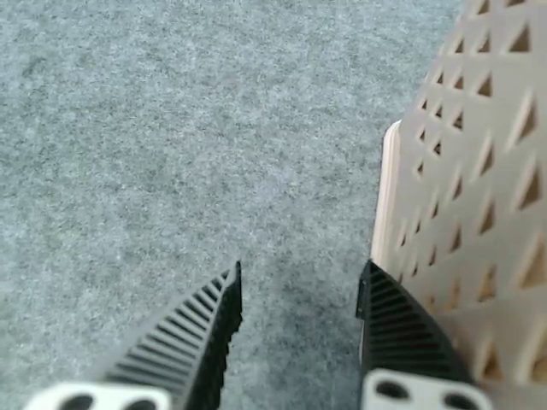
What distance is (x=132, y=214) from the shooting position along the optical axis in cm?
17.4

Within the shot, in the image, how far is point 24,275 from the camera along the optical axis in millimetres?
166

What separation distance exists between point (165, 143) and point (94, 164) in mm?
33

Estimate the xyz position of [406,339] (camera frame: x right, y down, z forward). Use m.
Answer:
(0.032, 0.031, 0.089)

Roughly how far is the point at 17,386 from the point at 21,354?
1.2cm

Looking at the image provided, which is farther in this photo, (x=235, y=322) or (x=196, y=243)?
(x=196, y=243)

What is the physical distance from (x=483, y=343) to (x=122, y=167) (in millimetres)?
155

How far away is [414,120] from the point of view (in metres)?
0.158

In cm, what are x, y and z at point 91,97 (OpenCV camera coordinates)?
(-8.4, -5.0, 18.6)

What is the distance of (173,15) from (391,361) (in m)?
0.191

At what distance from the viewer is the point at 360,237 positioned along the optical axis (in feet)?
0.580

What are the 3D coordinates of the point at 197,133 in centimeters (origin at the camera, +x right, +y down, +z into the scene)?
(-3.3, -3.3, 18.5)

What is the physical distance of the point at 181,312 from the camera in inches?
3.93

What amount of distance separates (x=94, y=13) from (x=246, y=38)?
0.078m

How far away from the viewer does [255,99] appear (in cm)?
19.1

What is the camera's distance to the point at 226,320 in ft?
0.353

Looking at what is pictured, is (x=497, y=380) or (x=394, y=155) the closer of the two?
(x=497, y=380)

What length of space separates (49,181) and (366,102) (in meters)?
0.154

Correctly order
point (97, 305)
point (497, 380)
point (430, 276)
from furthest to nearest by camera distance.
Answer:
point (97, 305), point (430, 276), point (497, 380)

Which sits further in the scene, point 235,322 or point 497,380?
point 235,322

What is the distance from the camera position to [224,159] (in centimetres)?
18.2

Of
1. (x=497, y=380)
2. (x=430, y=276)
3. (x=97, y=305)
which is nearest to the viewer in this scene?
(x=497, y=380)

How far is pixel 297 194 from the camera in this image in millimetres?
180
